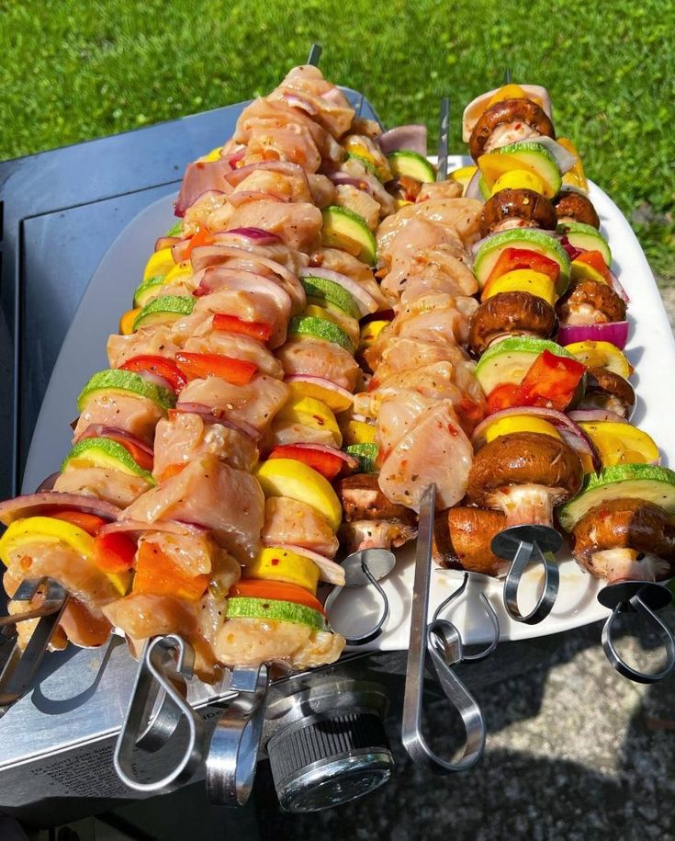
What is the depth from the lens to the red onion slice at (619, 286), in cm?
47.3
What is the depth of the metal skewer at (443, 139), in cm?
60.0
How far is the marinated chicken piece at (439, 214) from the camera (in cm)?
49.1
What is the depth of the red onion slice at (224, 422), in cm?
33.6
